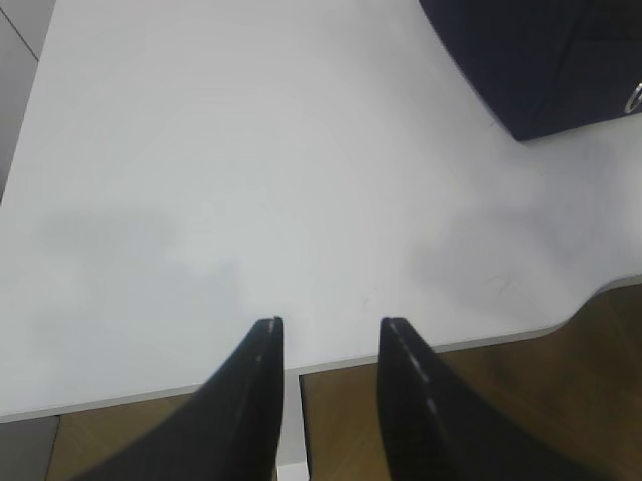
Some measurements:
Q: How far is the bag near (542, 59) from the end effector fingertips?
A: 25.9 centimetres.
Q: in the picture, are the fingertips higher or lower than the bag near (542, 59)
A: Lower.
